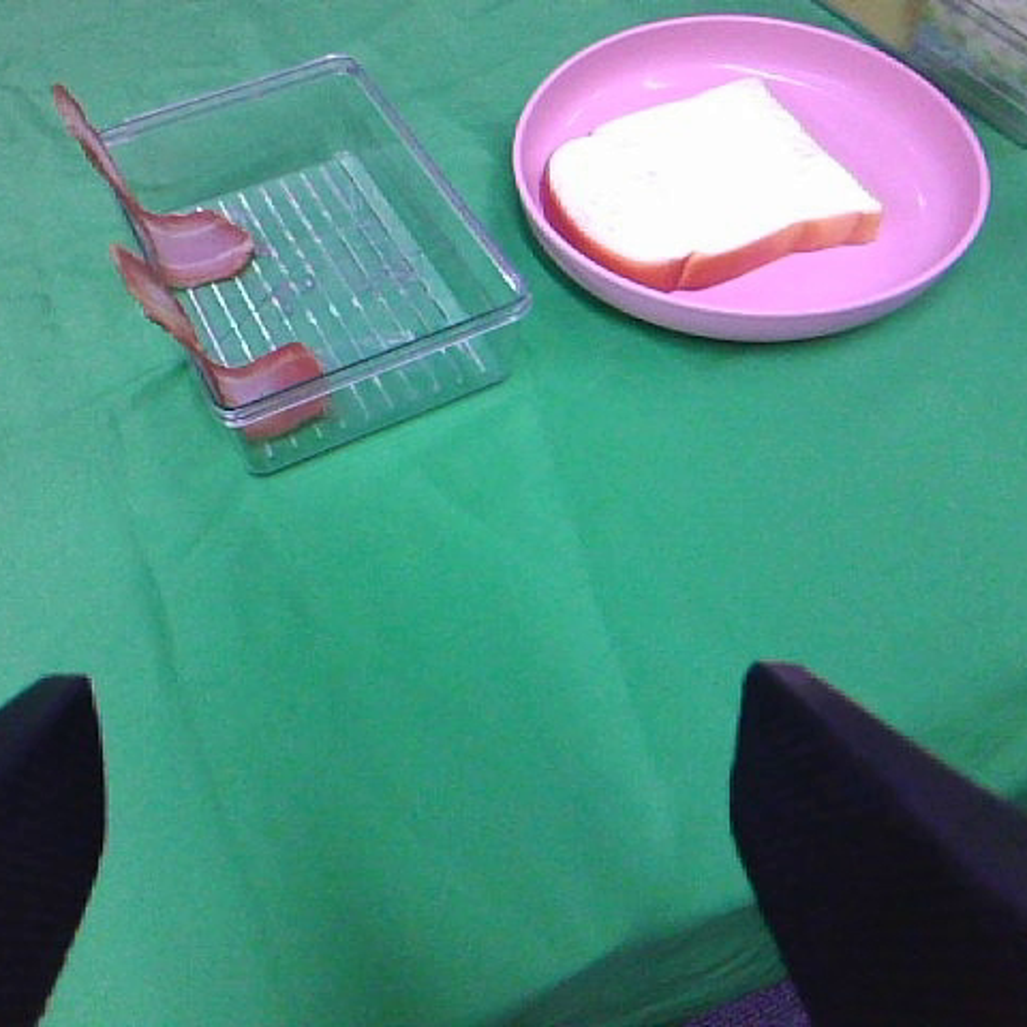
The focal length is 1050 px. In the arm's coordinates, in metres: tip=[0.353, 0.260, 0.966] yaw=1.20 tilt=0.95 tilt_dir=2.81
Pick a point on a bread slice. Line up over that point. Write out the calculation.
Bread slice: at (696, 191)
Spot straight below the gripper: (433, 1008)
Offset right in the picture ~ 0.120 m
Offset up in the picture ~ 0.326 m
Picture right, in the arm's axes = (cos(yaw), sin(yaw)) = (cos(1.20), sin(1.20)) = (0.362, 0.932)
Picture up, in the arm's axes = (-sin(yaw), cos(yaw)) = (-0.932, 0.362)
Move = offset right * picture right + offset up * picture up = 0.120 * (0.362, 0.932) + 0.326 * (-0.932, 0.362) = (-0.260, 0.230) m
New position = tip + move = (0.353, 0.260) + (-0.260, 0.230) = (0.093, 0.490) m
Distance to move = sqrt((-0.260)**2 + 0.230**2) = 0.347 m
Lined up before moving (within 0.02 m)? 0.347 >= 0.02, so no
